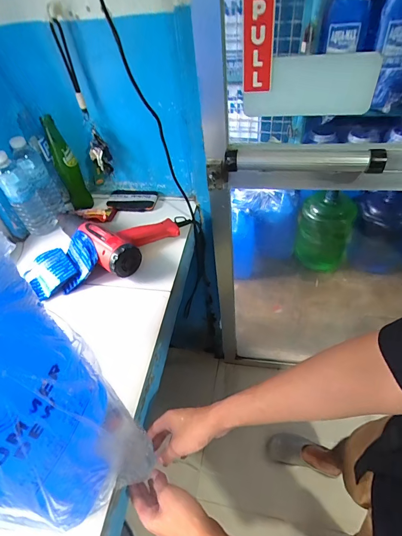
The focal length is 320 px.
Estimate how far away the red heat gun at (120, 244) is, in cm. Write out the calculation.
Endpoints: (58, 223), (179, 230)
Physical span ~ 27.9 cm
Apparent span = sqrt((179 - 58)**2 + (230 - 223)**2) = 121 px
Distance = focal length * physical span / apparent span = 320 * 27.9 / 121 = 73.8 cm
